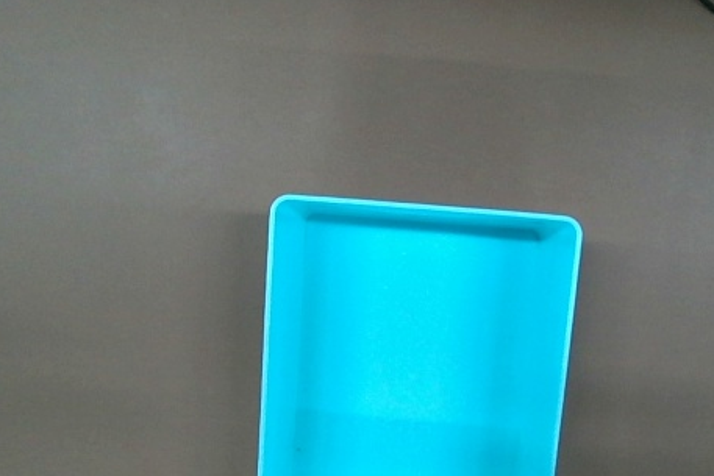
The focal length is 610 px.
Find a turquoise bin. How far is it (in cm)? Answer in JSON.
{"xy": [417, 326], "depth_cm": 57.9}
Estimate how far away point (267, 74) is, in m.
0.556
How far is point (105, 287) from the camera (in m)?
0.583
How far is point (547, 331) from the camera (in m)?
0.522
